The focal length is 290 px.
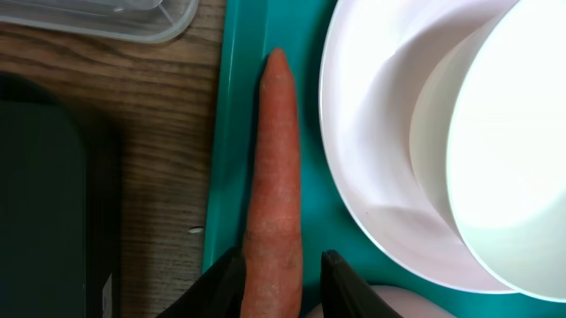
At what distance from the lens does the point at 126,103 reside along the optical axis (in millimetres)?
131

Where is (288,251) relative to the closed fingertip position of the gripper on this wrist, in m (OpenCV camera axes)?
(0.003, 0.005, 0.027)

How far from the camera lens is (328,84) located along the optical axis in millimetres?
119

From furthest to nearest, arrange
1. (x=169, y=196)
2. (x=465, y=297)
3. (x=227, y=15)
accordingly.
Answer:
1. (x=465, y=297)
2. (x=169, y=196)
3. (x=227, y=15)

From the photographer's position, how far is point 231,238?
0.14m

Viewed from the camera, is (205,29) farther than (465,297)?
No

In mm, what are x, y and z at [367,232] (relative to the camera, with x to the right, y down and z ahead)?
(37, 32, 126)

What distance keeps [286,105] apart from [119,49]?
0.259 ft

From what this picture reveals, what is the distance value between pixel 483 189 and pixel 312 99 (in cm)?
9.9

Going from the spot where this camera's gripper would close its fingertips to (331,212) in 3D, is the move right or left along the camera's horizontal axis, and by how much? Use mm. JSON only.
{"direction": "right", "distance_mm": 25}

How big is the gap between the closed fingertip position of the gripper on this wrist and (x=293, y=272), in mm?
33

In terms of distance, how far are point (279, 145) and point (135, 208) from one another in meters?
0.08

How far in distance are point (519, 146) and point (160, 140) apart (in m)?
0.18

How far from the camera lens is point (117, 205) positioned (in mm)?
131

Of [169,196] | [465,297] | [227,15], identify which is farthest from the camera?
[465,297]

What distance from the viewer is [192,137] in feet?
0.45

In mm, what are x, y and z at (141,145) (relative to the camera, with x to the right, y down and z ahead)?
(-67, -7, 135)

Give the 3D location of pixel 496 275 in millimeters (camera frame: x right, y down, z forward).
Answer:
(76, 41, 101)

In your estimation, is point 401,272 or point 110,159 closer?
point 110,159

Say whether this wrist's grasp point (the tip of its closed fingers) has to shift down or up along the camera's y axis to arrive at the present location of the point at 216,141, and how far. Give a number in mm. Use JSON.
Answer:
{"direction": "up", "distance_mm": 41}

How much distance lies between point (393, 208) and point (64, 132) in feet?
0.46

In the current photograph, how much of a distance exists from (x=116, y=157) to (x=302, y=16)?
106mm

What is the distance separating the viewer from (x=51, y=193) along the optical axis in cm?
10.2

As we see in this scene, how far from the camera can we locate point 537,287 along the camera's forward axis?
0.353ft

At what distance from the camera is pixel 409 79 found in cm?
13.5

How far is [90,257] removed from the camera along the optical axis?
3.98 inches

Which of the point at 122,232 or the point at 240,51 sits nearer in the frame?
the point at 240,51
